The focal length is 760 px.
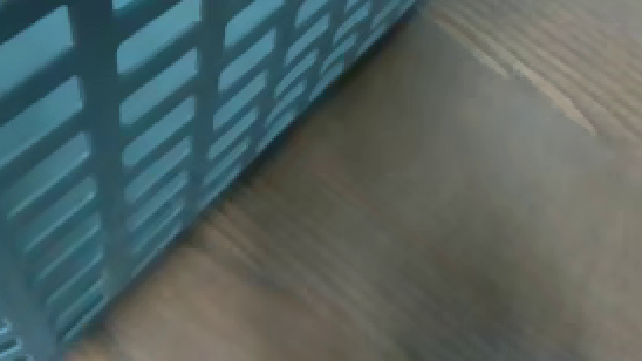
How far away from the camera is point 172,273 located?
1.151ft

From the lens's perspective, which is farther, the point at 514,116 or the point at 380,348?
the point at 514,116

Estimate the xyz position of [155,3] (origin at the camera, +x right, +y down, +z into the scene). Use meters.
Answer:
(-0.035, -0.039, 0.176)

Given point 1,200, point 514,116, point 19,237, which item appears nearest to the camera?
point 1,200

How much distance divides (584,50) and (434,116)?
0.375ft

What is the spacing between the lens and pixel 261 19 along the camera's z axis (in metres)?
0.233

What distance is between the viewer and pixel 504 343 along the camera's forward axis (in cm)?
35.0

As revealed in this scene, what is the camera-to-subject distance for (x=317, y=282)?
35.5 centimetres

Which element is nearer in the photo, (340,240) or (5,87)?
(5,87)

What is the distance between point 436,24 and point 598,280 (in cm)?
17.3

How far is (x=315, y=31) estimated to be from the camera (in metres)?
0.287

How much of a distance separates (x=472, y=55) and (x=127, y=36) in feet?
0.947

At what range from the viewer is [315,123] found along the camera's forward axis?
396 millimetres

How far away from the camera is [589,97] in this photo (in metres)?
0.426

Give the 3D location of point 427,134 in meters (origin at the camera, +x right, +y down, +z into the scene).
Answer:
(0.057, -0.024, 0.400)

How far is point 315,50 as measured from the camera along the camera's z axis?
306 millimetres

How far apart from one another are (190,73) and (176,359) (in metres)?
0.146

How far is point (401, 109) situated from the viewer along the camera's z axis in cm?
40.6

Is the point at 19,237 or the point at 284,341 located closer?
the point at 19,237

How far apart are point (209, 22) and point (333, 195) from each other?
180 mm

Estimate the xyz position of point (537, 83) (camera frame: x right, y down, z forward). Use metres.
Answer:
(0.126, -0.056, 0.427)

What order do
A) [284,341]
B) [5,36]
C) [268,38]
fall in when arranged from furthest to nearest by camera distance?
[284,341], [268,38], [5,36]

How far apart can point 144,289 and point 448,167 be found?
6.16 inches
